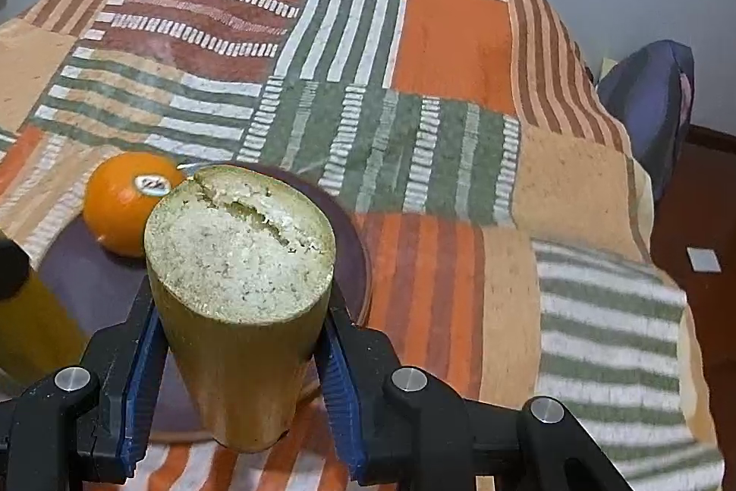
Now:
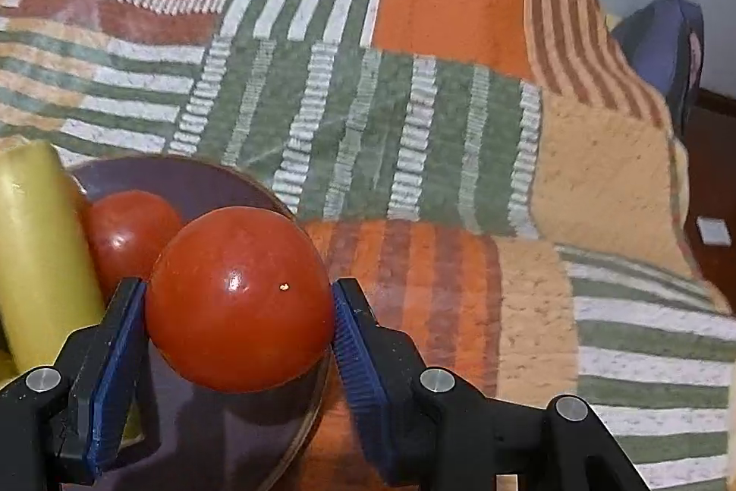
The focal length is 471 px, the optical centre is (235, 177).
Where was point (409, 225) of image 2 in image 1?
[419, 216]
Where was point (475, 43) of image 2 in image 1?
[470, 86]
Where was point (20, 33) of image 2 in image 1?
[104, 62]
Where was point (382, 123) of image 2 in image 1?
[398, 145]
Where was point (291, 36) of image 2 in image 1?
[330, 78]
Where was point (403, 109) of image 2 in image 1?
[414, 135]
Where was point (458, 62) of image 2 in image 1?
[456, 100]
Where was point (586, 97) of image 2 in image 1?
[558, 127]
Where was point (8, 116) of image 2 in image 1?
[96, 129]
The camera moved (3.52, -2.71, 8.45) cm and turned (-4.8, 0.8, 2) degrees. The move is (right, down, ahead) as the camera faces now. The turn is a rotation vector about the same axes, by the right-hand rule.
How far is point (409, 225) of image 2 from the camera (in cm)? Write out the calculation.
In image 1: (419, 216)
Lens distortion: too large to triangulate
Depth ~ 21.7 cm
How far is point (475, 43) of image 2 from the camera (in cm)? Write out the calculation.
In image 1: (470, 86)
Lens distortion: too large to triangulate
Depth ~ 27.2 cm
